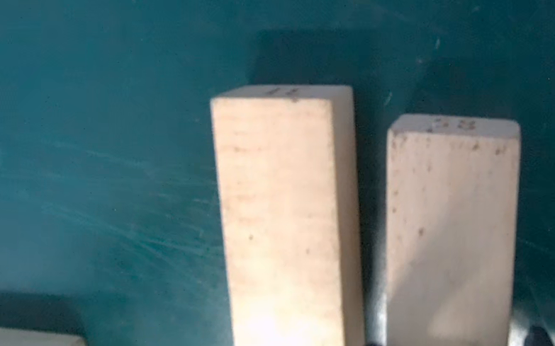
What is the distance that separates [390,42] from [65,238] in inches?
3.79

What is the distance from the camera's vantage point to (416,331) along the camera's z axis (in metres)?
0.088

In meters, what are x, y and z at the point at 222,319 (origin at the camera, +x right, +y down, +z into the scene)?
(-0.011, 0.032, 0.133)

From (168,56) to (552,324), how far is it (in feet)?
0.334

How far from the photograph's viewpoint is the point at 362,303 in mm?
113

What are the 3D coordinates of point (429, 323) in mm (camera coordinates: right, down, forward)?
(28, 25, 87)

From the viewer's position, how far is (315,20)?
0.327 ft

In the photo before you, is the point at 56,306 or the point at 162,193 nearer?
the point at 162,193

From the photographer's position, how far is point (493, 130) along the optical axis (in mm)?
78

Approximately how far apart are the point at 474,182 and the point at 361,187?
3.3 centimetres

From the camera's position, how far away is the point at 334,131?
91mm

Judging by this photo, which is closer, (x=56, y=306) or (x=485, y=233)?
(x=485, y=233)

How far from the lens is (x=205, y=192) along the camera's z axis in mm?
124

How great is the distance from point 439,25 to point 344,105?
0.080 ft

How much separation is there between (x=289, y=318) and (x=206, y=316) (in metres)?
0.034

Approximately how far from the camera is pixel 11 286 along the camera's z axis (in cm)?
15.8

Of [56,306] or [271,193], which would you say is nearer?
[271,193]

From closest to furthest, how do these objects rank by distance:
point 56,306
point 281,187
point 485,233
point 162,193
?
point 485,233
point 281,187
point 162,193
point 56,306

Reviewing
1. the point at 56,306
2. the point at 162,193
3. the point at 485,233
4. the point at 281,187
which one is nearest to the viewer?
the point at 485,233

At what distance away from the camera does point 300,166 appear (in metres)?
0.095

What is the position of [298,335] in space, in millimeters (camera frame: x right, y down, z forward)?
(6, 31, 107)

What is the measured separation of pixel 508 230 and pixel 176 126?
78 mm

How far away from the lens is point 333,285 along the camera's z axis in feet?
0.328
